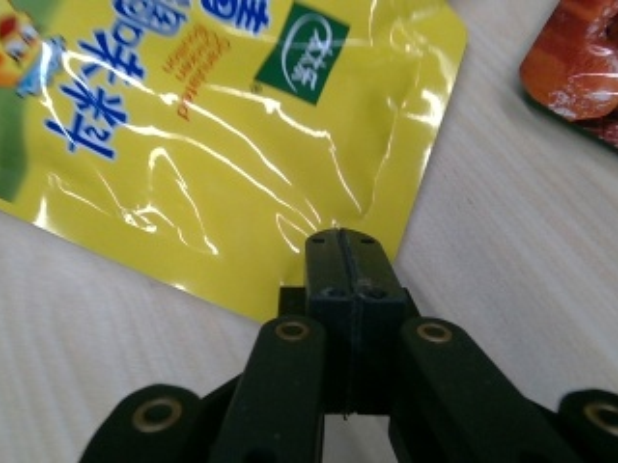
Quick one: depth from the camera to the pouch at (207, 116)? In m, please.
0.112 m.
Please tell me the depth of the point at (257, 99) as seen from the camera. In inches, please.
4.5 in.
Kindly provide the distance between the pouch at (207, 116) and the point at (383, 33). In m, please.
0.060 m.
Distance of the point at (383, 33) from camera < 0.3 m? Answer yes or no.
Yes.
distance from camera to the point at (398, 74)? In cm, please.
12.5 cm.
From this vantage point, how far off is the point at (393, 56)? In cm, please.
12.6 cm.
